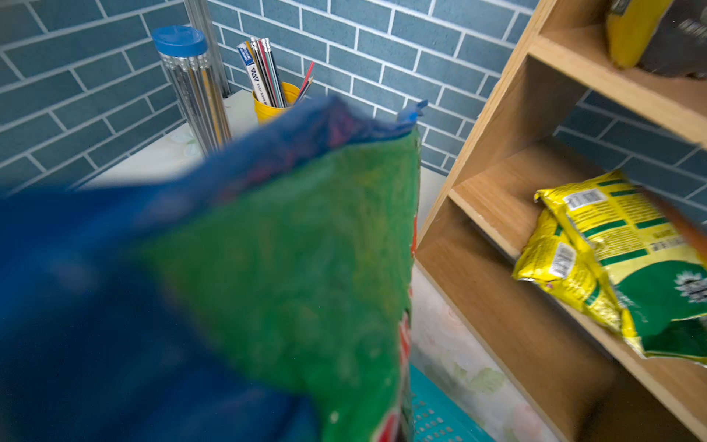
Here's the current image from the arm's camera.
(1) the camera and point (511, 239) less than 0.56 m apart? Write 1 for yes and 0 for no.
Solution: 1
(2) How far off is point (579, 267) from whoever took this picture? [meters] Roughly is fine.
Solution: In this image, the depth of point (579, 267) is roughly 0.23 m.
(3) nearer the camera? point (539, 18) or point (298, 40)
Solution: Of point (539, 18) and point (298, 40), the lower depth value goes to point (539, 18).
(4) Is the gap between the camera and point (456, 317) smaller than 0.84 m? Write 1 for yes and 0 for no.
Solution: 1
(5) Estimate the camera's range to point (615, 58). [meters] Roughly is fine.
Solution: From the lens, point (615, 58) is about 0.18 m away.
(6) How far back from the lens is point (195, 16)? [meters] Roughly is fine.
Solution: Relative to the camera, point (195, 16) sits at a depth of 0.55 m.
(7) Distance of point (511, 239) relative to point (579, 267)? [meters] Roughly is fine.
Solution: The vector from point (579, 267) to point (511, 239) has a length of 0.06 m.
